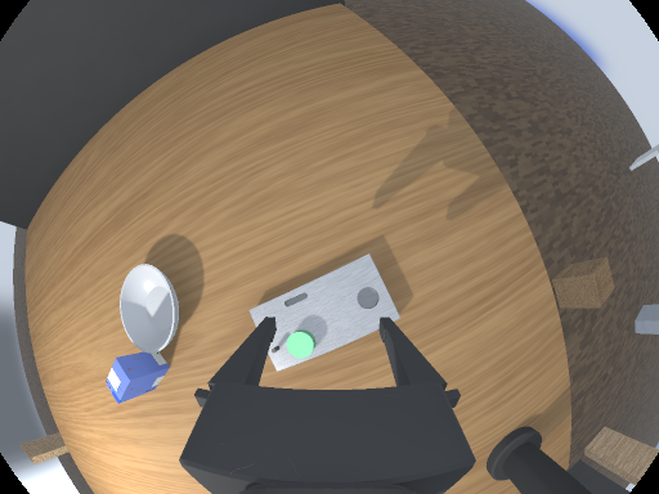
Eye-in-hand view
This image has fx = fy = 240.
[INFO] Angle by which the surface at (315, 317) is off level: 0 degrees
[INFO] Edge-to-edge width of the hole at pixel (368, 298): 0.9in
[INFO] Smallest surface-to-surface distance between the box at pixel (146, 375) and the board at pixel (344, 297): 6.4in
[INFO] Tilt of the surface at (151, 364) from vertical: 0 degrees
